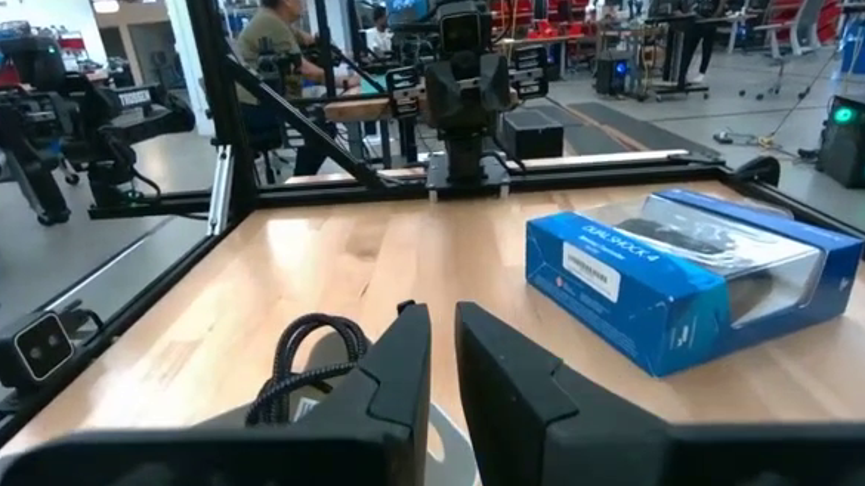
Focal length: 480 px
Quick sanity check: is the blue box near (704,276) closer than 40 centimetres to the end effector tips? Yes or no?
Yes.

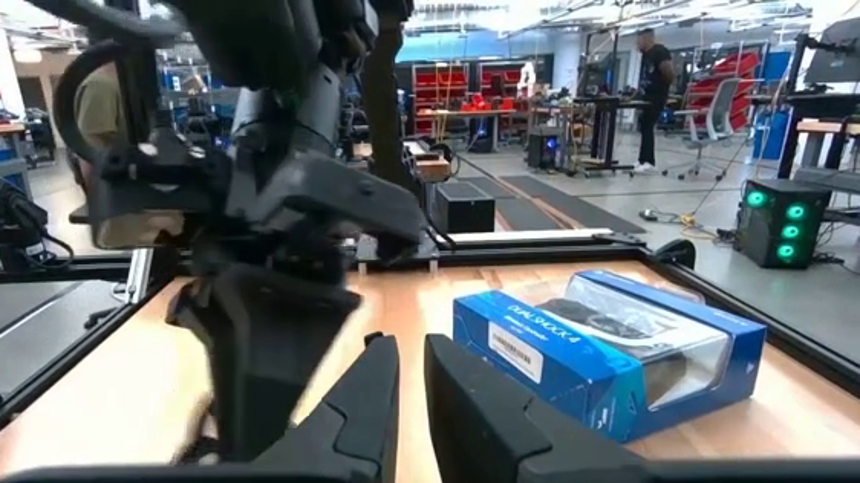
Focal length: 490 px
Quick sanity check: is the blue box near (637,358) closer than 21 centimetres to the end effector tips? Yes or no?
No.

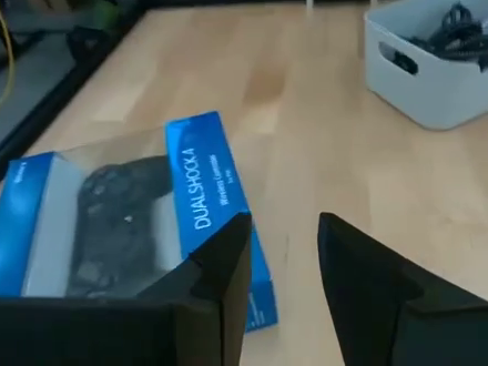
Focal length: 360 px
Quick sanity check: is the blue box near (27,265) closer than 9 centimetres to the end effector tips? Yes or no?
No.

